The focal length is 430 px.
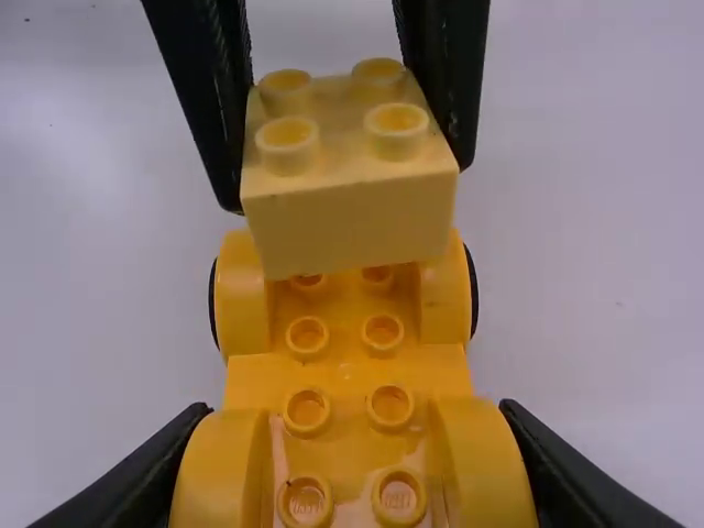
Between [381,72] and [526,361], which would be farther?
[526,361]

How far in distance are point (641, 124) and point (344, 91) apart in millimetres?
161

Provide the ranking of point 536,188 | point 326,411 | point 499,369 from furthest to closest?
point 536,188, point 499,369, point 326,411

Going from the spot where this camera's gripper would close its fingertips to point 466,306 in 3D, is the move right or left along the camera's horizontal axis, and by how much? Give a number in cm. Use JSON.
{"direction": "right", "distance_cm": 2.5}

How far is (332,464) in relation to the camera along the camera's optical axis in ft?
0.270

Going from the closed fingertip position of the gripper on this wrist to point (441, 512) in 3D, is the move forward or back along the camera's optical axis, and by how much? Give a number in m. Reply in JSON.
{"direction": "back", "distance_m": 0.018}

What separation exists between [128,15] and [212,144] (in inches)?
10.48

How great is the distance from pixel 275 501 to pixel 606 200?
14.2cm

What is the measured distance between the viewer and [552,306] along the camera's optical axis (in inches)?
4.81

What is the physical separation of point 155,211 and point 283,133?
10.1 cm

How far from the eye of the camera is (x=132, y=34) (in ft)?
0.807

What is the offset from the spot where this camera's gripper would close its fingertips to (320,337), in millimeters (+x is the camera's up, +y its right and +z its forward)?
(19, -8, 4)

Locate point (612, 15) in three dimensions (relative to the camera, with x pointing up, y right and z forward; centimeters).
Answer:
(14.8, 15.1, 25.0)

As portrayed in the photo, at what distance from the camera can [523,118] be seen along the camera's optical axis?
0.184 meters

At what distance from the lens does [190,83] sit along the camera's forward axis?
6.1cm

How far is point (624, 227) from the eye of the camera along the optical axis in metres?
0.141

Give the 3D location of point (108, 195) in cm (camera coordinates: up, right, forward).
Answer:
(2.7, -9.0, 15.7)

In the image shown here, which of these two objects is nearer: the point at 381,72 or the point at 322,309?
the point at 381,72

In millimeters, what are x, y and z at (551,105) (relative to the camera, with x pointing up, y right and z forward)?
(73, 88, 189)

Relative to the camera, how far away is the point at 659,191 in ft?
0.500

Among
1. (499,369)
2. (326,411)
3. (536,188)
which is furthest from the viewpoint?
(536,188)

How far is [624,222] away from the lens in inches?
5.61

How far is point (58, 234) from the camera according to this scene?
0.473 feet

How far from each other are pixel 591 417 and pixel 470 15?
91 mm

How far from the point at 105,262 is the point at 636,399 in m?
0.155

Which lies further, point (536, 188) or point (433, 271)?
point (536, 188)

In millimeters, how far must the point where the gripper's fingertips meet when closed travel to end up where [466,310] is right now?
36
